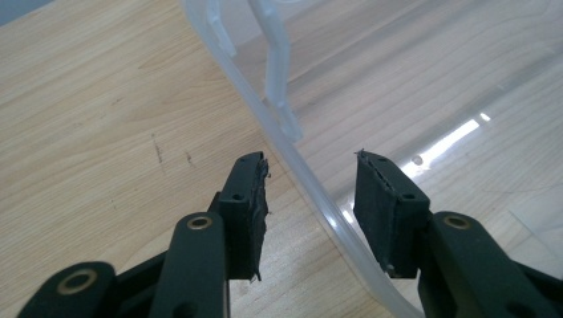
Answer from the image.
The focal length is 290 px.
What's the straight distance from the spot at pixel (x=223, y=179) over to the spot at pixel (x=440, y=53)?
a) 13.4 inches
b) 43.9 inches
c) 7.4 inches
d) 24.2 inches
c)
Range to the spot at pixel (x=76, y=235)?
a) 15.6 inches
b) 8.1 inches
b)
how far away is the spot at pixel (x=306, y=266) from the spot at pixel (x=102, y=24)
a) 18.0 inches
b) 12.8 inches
b)
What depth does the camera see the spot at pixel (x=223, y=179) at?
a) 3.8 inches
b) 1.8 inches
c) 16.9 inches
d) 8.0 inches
d)
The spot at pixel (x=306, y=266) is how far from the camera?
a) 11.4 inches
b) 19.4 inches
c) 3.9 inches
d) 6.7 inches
d)
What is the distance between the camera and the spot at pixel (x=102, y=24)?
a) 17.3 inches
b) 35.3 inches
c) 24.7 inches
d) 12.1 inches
d)
